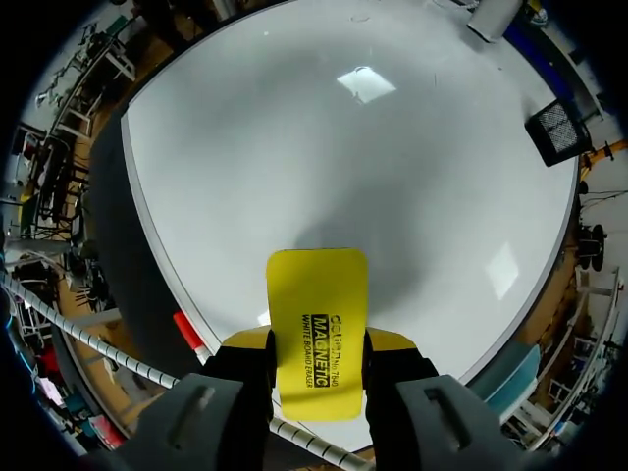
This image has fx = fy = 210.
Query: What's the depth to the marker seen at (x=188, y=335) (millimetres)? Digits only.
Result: 146
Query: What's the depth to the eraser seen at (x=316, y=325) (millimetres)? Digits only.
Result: 90
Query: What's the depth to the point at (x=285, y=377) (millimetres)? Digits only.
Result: 88
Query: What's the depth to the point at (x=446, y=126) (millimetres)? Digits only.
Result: 148
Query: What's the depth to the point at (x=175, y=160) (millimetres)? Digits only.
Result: 158
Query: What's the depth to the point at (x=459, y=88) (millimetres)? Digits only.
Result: 150
